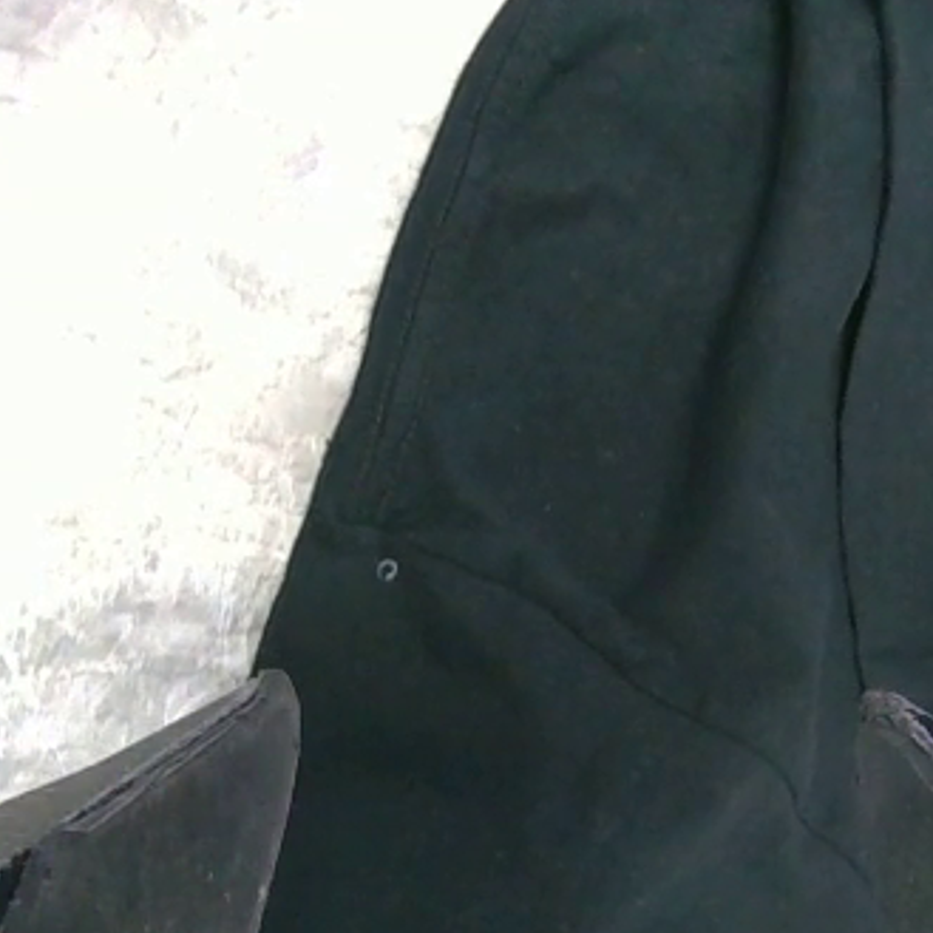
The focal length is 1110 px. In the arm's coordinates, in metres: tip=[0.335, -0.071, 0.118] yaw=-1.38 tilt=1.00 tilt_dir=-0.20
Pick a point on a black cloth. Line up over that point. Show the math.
Black cloth: pixel (795, 387)
Where the gripper would land: (356, 664)
Error right in the image ≈ 0.111 m
Error up in the image ≈ 0.069 m
Image right, in the arm's axes = (cos(yaw), sin(yaw)) = (cos(-1.38), sin(-1.38)) = (0.190, -0.982)
Image up, in the arm's axes = (-sin(yaw), cos(yaw)) = (0.982, 0.190)
Move = error right * image right + error up * image up = 0.111 * (0.190, -0.982) + 0.069 * (0.982, 0.190) = (0.089, -0.096) m
New position = tip + move = (0.335, -0.071) + (0.089, -0.096) = (0.424, -0.167) m
Length of the move = sqrt(0.089^2 + (-0.096)^2) = 0.131 m
Lined up before the move (within 0.02 m)? 0.131 >= 0.02, so no
